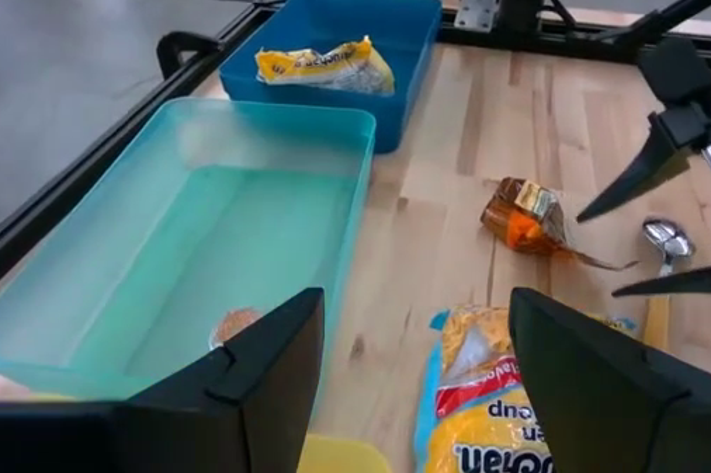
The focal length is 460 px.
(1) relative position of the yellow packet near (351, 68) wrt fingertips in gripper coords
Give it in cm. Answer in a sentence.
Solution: You'd move 3.6 centimeters to the left, 4.9 centimeters up and 34.5 centimeters forward.
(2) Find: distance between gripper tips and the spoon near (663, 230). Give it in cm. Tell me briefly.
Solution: 34.5 centimeters in a straight line.
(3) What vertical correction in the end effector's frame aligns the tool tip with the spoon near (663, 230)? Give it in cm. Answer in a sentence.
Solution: For the arm to point straight at the spoon near (663, 230), its up/down shift in the tool frame is 7.5 centimeters down.
